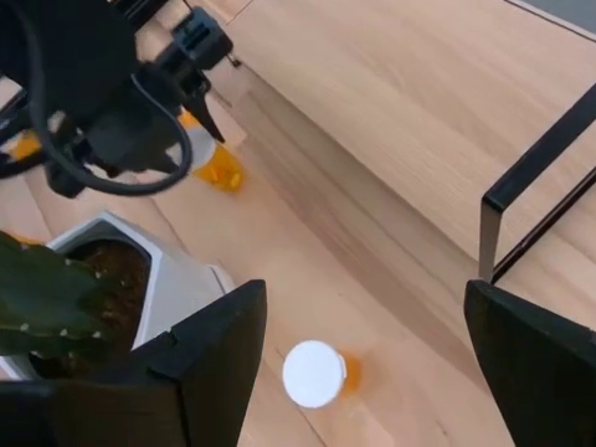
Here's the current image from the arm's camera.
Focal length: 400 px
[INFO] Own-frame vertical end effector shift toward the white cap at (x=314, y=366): down
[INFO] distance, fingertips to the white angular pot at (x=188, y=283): 23.2 cm
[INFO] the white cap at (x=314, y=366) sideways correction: left: 2.2 cm
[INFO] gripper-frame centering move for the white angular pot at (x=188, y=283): left: 12.0 cm and down: 9.3 cm
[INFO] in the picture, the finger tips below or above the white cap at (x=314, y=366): above
